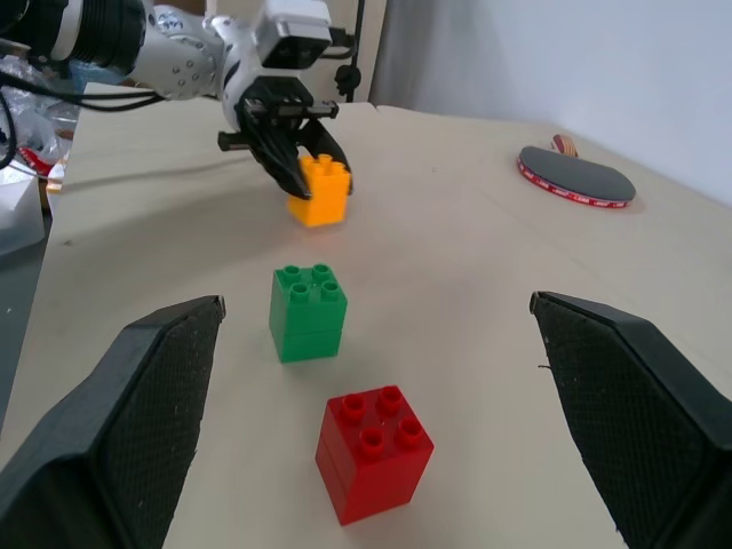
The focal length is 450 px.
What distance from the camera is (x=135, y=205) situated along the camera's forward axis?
33.6 cm

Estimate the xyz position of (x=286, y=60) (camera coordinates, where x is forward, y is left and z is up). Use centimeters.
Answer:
(32.1, 5.2, 15.3)

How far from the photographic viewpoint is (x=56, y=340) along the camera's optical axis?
22.6cm

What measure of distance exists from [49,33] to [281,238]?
0.622 ft

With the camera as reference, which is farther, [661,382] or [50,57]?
[50,57]

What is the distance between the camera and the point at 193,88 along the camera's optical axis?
0.358m

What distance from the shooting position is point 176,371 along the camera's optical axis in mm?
76

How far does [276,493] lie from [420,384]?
96 mm

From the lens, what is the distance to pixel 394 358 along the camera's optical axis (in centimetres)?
25.8

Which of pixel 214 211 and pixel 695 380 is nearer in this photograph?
pixel 695 380

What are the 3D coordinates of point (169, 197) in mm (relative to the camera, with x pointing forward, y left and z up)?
(355, 149, 60)

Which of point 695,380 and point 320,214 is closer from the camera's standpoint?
point 695,380

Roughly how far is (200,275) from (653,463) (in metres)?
0.268

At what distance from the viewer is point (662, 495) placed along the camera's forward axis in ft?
0.208

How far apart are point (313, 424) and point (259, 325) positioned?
74 millimetres

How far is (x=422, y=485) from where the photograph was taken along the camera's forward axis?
0.195 meters

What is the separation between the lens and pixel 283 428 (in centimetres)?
20.6

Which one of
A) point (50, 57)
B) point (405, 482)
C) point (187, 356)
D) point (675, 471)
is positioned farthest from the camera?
point (50, 57)

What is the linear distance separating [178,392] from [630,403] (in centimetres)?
7.3

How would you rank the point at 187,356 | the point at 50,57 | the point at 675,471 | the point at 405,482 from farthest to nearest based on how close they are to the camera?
the point at 50,57
the point at 405,482
the point at 187,356
the point at 675,471

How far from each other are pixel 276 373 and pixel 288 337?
2.0 cm

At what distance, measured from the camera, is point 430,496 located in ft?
0.628

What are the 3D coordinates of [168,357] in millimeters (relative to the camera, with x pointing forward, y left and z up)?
(73, 31, -14)
